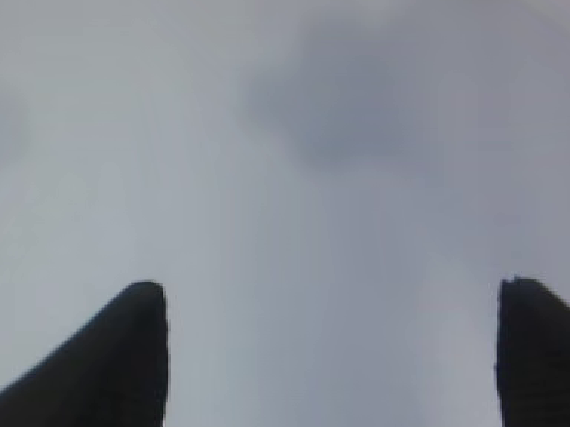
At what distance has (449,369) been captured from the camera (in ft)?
1.088

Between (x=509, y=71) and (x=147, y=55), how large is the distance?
6.70 inches

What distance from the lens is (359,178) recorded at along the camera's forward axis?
0.328 metres

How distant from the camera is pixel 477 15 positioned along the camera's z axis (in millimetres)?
341

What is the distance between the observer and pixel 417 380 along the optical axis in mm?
329

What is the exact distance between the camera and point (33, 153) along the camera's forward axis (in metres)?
0.306

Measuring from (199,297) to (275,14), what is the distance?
12.9 cm

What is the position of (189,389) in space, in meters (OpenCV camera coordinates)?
(-0.039, 0.072, 0.312)

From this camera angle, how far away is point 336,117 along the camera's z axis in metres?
0.327

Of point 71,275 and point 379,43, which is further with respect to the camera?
point 379,43

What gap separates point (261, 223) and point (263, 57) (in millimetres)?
74

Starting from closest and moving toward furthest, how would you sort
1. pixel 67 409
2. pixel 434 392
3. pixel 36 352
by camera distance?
pixel 67 409 → pixel 36 352 → pixel 434 392

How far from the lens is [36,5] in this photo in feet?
1.010

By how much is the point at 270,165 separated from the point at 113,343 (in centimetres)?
22.7

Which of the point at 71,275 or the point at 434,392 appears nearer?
the point at 71,275

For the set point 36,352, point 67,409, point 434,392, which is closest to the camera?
point 67,409

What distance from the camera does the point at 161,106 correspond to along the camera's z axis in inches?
12.39

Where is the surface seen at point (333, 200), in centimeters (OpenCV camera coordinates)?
(2.2, -0.6, 32.5)

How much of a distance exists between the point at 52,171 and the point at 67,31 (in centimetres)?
6.0

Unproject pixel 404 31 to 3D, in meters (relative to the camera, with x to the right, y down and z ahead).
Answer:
(0.056, -0.085, 0.334)

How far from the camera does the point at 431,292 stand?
1.087 feet

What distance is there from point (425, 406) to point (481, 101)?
141 mm
